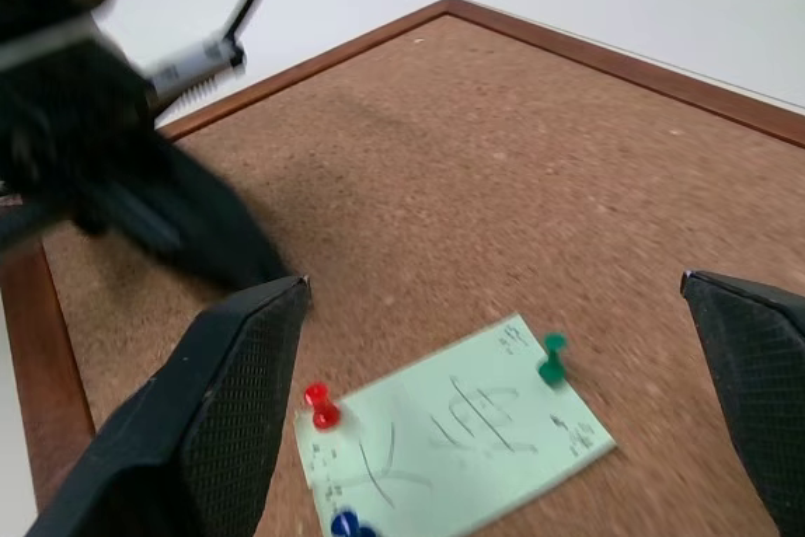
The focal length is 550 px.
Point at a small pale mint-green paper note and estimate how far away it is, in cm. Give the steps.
Location: (453, 446)
Edge pixels: (317, 507), (572, 390)
Apparent size = √((572 − 317)² + (507 − 390)²) = 281 px
Actual size ≈ 7.4 cm
Depth = focal length × actual size ÷ apparent size = 550 × 7.4 ÷ 281 = 14.5 cm
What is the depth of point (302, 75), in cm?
31.8
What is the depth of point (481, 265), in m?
0.192
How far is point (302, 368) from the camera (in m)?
0.172
